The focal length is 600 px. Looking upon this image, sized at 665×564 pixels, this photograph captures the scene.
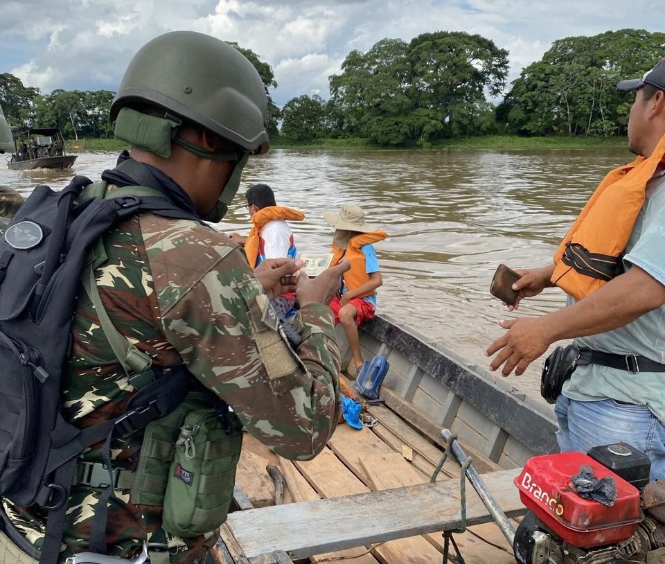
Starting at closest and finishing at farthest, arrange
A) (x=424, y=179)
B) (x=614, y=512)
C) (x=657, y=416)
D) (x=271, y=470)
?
(x=614, y=512)
(x=657, y=416)
(x=271, y=470)
(x=424, y=179)

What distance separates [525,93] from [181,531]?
67.8m

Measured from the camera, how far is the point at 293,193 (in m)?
26.4

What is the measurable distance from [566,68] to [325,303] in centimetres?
6496

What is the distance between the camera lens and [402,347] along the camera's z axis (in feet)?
18.3

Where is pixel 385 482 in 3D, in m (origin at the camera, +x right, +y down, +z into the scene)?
(0.34, 1.30, 3.89)

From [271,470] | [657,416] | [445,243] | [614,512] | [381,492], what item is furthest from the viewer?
[445,243]

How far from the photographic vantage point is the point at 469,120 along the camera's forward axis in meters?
62.1

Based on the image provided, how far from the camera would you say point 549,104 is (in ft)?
193

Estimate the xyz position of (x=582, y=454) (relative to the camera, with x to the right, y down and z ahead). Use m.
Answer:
(0.85, 0.59, 2.05)

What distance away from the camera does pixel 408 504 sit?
2.63m

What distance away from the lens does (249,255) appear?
6.50m

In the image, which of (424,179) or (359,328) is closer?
(359,328)

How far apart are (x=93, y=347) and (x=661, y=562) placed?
1741 millimetres

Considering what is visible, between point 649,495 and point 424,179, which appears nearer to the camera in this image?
point 649,495

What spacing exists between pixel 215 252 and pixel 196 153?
0.34 metres

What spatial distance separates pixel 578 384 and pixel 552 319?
1.24 ft

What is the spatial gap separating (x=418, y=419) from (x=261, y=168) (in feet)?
122

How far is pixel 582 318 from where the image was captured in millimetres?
2127

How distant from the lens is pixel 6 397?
52.8 inches

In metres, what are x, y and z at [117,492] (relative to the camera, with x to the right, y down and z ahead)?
(-0.51, 0.50, 1.43)

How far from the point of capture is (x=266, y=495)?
3619mm
